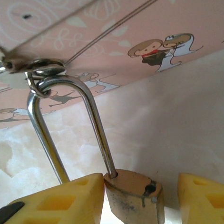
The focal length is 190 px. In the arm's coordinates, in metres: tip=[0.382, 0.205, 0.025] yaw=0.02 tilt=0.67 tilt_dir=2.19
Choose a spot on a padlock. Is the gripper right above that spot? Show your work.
Padlock: at (132, 192)
Spot straight below the gripper: (141, 182)
Gap right in the image ≈ -0.002 m
Gap up in the image ≈ -0.003 m
Image right, in the arm's axes = (cos(yaw), sin(yaw)) = (cos(0.02), sin(0.02)) = (1.000, 0.020)
Image up, in the arm's axes = (-sin(yaw), cos(yaw)) = (-0.020, 1.000)
Move = gap right × image right + gap up × image up = -0.002 × (1.000, 0.020) + (-0.003) × (-0.020, 1.000) = (-0.002, -0.003) m
Target = tip + move = (0.382, 0.205) + (-0.002, -0.003) = (0.380, 0.202) m
Length of the move = √((-0.002)² + (-0.003)²) = 0.004 m
Lined up (within 0.02 m)? 0.004 < 0.02, so yes
